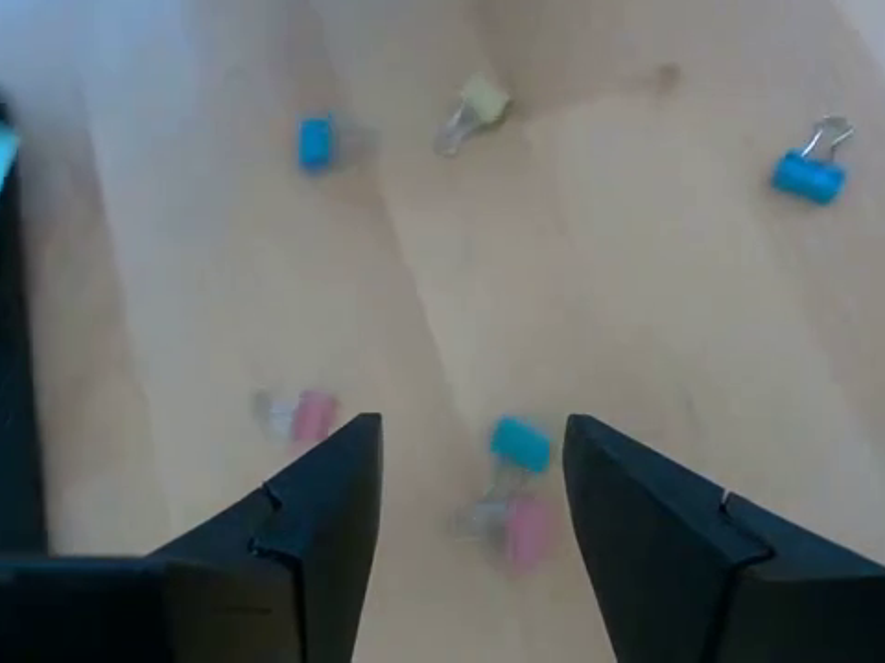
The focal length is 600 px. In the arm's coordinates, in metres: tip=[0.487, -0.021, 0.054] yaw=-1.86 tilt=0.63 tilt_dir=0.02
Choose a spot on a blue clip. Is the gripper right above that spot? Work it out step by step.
Blue clip: at (519, 442)
Where the gripper would land: (502, 457)
Gap right in the picture ≈ 0.005 m
Gap up in the picture ≈ 0.004 m
Picture right, in the arm's axes = (cos(yaw), sin(yaw)) = (cos(-1.86), sin(-1.86)) = (-0.285, -0.958)
Picture up, in the arm's axes = (-sin(yaw), cos(yaw)) = (0.958, -0.285)
Move = gap right × picture right + gap up × picture up = 0.005 × (-0.285, -0.958) + 0.004 × (0.958, -0.285) = (0.002, -0.006) m
Target = tip + move = (0.487, -0.021) + (0.002, -0.006) = (0.489, -0.027) m
Length of the move = √(0.002² + (-0.006)²) = 0.006 m
Lined up (within 0.02 m)? 0.006 < 0.02, so yes
